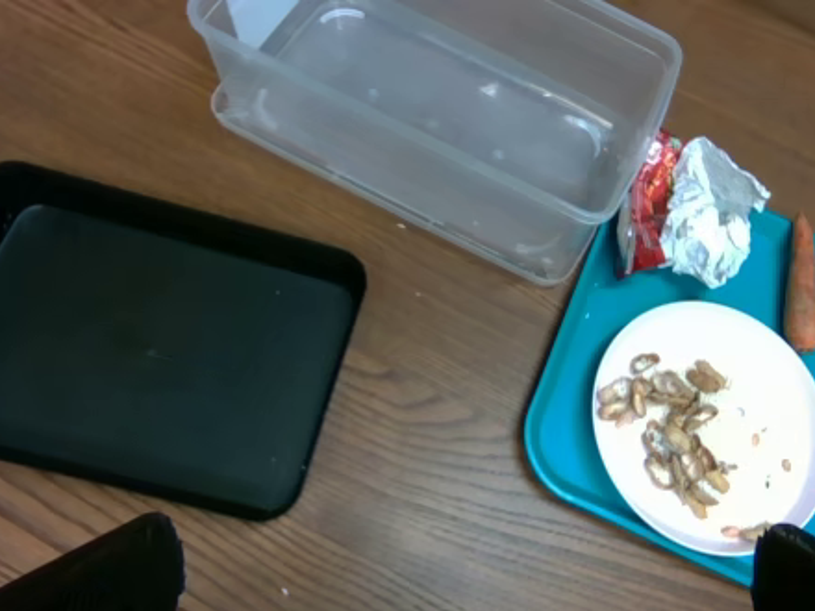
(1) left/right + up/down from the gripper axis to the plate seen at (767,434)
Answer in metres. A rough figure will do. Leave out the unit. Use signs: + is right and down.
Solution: 0.22, 0.19
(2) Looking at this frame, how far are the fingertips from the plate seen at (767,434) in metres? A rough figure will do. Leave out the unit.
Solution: 0.42
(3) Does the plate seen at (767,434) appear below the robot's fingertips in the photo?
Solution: no
